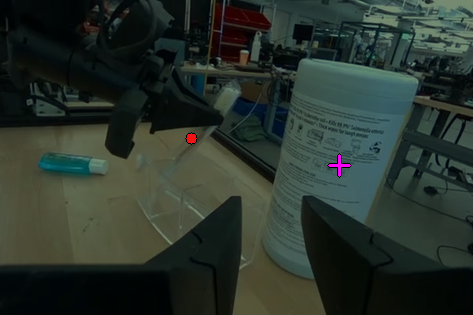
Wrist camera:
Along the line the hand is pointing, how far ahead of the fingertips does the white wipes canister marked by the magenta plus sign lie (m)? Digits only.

0.131

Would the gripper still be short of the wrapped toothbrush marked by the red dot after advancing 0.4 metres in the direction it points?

No

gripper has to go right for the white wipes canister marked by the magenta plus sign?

Yes

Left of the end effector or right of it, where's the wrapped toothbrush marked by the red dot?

left

